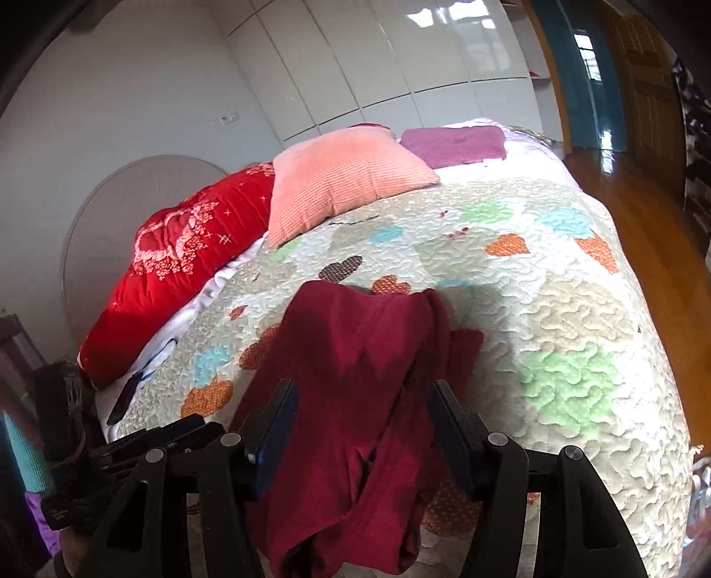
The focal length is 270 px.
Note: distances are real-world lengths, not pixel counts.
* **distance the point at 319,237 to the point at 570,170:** 2181 millimeters
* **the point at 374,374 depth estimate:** 214 millimeters
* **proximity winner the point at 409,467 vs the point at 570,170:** the point at 409,467
